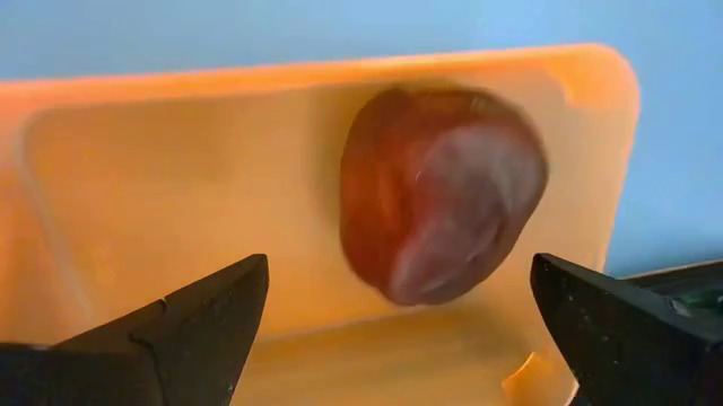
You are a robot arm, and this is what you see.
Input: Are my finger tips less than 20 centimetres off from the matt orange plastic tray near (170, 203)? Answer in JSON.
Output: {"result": true}
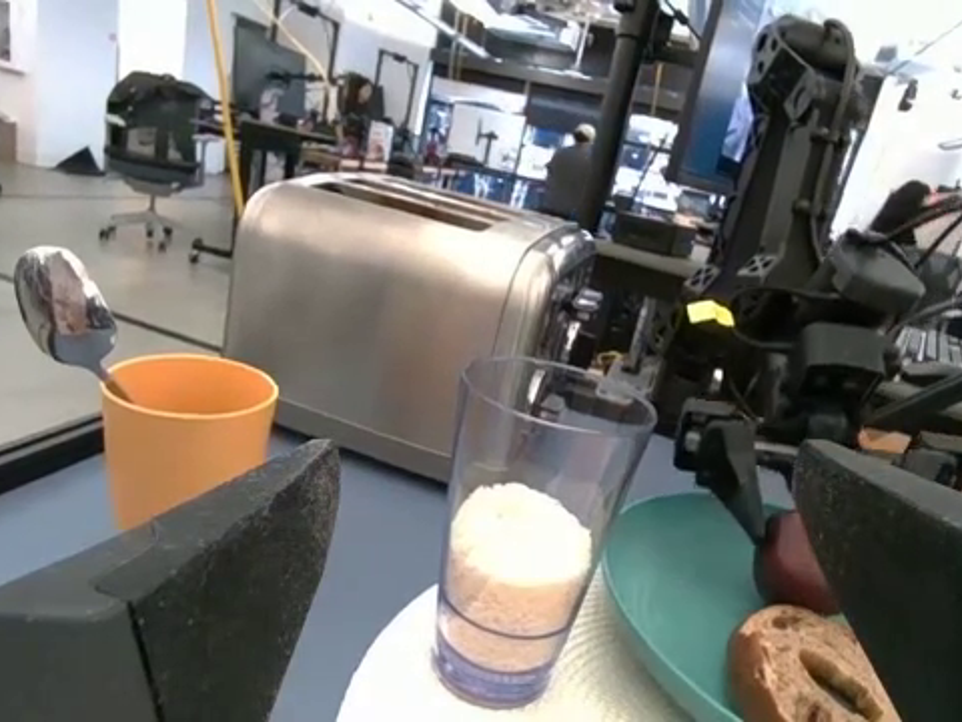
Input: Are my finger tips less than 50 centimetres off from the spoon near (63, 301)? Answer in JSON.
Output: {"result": true}
